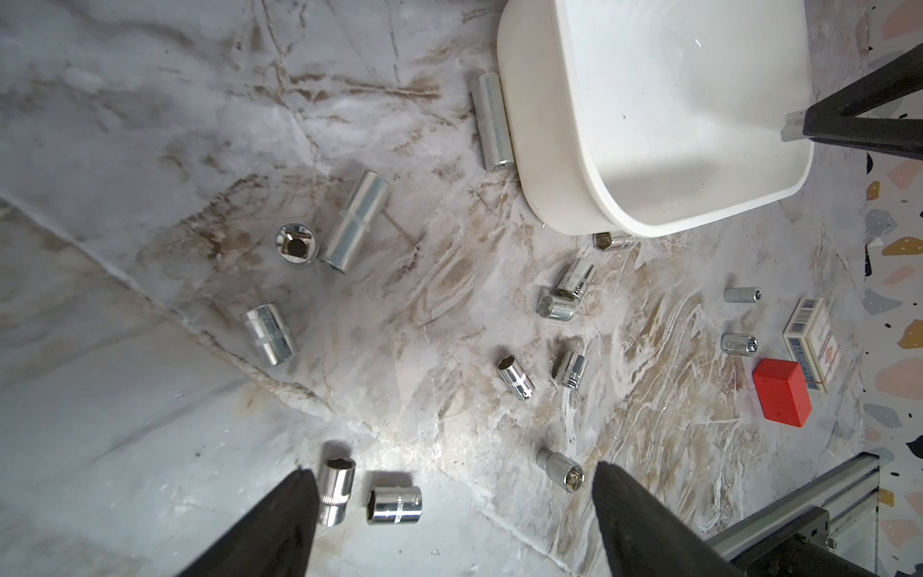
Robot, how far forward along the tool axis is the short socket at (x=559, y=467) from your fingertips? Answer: 2.8 in
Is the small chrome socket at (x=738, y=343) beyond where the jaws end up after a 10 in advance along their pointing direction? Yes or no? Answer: no
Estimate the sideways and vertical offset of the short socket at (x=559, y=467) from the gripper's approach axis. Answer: right: 2.5 in, then down: 3.4 in
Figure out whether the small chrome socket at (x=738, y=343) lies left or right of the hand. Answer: right
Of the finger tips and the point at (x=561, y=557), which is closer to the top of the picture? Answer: the finger tips
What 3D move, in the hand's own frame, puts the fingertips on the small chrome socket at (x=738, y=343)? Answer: right: 10.4 in, then down: 3.2 in, then forward: 7.5 in
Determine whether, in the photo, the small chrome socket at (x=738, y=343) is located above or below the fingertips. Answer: above
